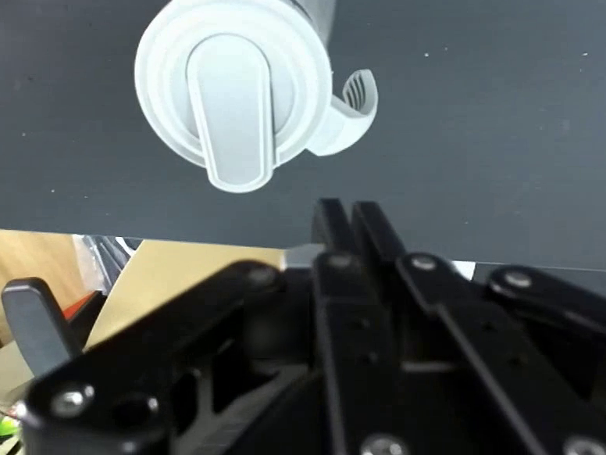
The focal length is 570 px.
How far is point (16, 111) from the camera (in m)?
0.548
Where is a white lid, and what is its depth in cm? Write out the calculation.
Location: (233, 73)
Opposite edges: (158, 13), (308, 142)
Size in pixels = sqrt((308 - 158)**2 + (142 - 13)**2) = 198 px
True size ~ 8.7 cm
Depth = focal length * true size / size in pixels = 570 * 8.7 / 198 = 25.0 cm
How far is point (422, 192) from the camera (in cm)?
53.4
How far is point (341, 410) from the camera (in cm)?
7.5
